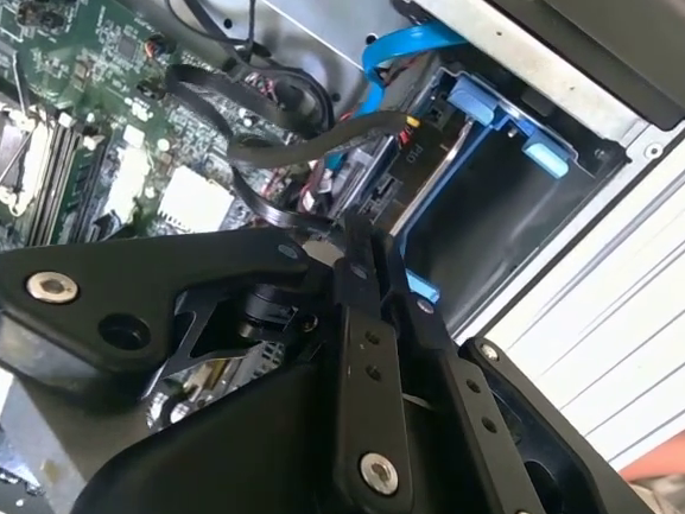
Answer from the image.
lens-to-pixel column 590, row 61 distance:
13.8cm.
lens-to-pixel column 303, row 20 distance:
21.1cm.
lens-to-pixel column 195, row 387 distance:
41.6cm.
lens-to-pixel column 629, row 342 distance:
36.0cm.
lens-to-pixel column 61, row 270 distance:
7.5cm.
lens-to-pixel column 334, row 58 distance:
30.1cm.
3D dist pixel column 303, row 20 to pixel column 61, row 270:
17.5cm.
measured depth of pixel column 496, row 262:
20.5cm.
